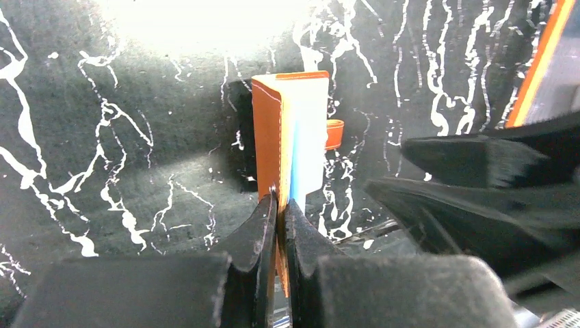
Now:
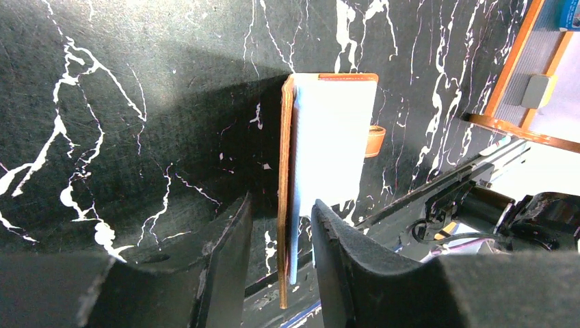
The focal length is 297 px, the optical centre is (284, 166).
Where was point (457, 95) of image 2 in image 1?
[467, 112]
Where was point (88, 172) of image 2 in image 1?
[117, 179]
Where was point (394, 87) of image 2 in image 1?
[379, 110]
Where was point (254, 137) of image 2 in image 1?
[237, 156]
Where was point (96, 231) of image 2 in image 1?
[123, 218]
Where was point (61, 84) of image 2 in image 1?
[100, 125]
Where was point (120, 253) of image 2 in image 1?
[140, 235]
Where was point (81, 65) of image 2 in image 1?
[111, 113]
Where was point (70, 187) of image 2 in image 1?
[106, 188]
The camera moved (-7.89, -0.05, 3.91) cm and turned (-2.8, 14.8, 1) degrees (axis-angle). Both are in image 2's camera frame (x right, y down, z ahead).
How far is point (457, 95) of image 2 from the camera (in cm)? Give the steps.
Match in image 1: (467, 112)
Lens distortion: small
Corrected for the turn = (467, 112) rotated by (2.8, -14.8, -1) degrees = (374, 101)
Disparity in x = 374 − 457 = -83 px
Pixels from centre = 374 − 284 = 90 px
Depth = (focal length × move right − pixels from centre × move ahead) ÷ disparity = (297 × (-7.89) − 90 × 3.91) ÷ (-83) = (-2343.33 − 351.9) ÷ (-83) = -2695.23 ÷ (-83) = 32.5 cm
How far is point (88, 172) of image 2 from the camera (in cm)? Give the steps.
Match in image 1: (117, 179)
Lens distortion: small
Corrected for the turn = (117, 179) rotated by (2.8, -14.8, -1) degrees = (-4, 170)
Disparity in x = -4 − 88 = -92 px
Pixels from centre = -4 − 284 = -288 px
Depth = (focal length × move right − pixels from centre × move ahead) ÷ disparity = (297 × (-7.89) − (-288) × 3.91) ÷ (-92) = (-2343.33 − (-1126.08)) ÷ (-92) = -1217.25 ÷ (-92) = 13.2 cm
